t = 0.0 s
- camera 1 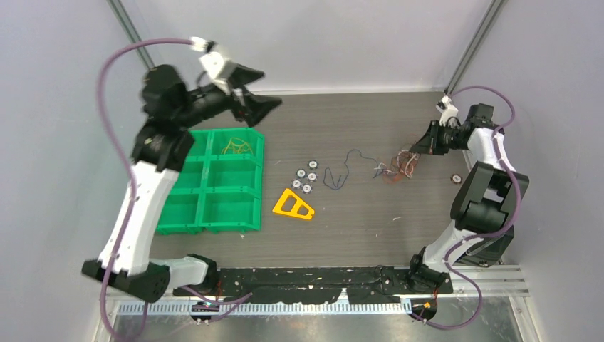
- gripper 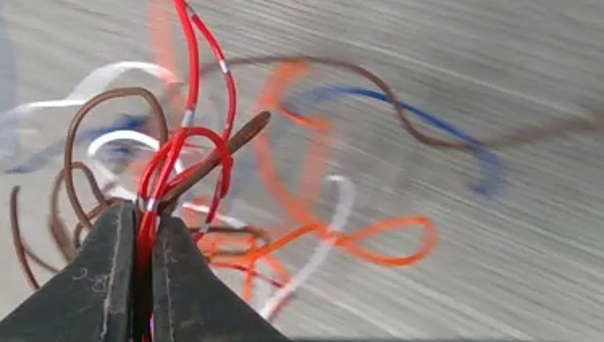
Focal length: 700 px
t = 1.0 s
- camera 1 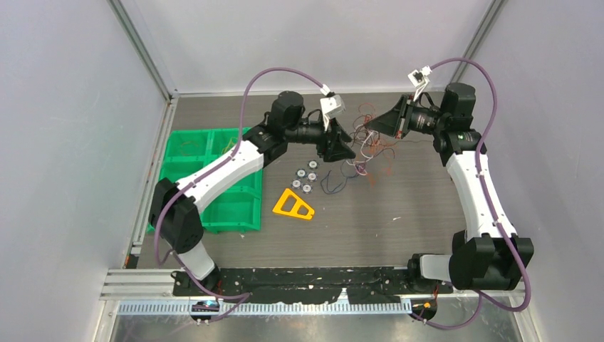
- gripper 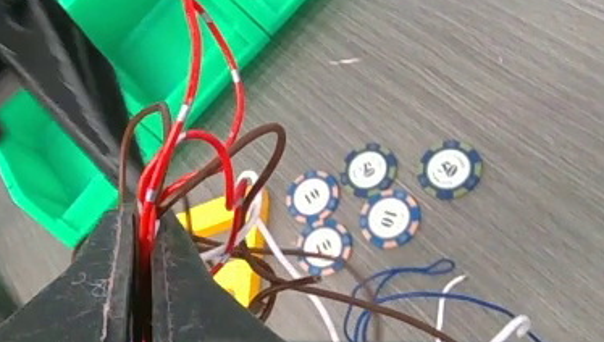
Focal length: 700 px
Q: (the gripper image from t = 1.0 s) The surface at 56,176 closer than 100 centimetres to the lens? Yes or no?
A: Yes.
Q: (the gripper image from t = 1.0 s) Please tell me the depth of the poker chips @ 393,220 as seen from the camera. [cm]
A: 48.3
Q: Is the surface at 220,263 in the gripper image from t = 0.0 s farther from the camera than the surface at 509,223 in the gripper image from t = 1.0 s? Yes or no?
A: No.
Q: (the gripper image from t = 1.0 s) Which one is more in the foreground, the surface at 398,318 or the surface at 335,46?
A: surface at 398,318
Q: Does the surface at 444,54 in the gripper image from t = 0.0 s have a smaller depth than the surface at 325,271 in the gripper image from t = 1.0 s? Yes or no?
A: Yes.
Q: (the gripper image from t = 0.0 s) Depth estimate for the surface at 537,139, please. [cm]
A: 23.6
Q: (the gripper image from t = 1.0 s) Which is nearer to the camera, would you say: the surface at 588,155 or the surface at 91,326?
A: surface at 91,326
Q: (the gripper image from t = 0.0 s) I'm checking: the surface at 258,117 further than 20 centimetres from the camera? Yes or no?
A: Yes.
